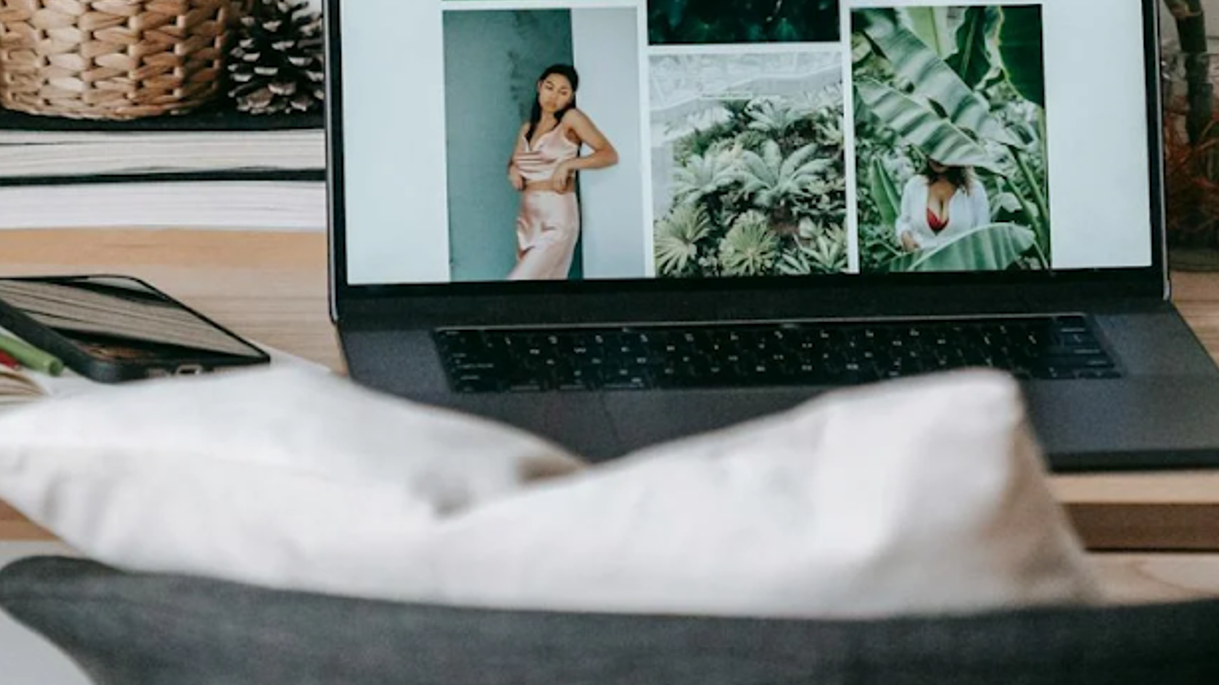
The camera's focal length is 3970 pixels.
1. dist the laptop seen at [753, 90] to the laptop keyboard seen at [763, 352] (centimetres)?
roughly 13 centimetres
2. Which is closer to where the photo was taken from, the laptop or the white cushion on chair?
the white cushion on chair
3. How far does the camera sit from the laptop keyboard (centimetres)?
roughly 168 centimetres
